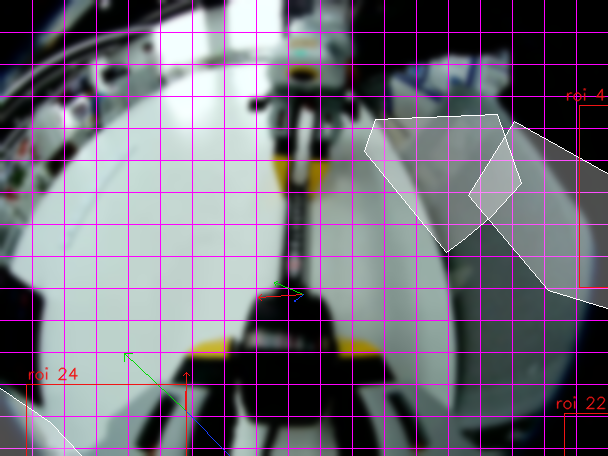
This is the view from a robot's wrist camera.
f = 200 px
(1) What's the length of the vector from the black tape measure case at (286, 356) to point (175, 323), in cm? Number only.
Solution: 14.3
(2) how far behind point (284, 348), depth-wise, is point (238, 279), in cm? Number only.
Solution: 10.9
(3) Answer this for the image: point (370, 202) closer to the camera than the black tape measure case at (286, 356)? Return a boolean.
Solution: False
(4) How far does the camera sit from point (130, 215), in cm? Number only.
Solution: 23.2
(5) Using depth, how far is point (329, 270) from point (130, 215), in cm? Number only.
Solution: 29.2
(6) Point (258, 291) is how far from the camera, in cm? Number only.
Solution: 17.7
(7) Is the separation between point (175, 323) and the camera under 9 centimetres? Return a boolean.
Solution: False
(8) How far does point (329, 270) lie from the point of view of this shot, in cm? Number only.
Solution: 18.8
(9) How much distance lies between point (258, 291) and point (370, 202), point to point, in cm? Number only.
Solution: 16.9
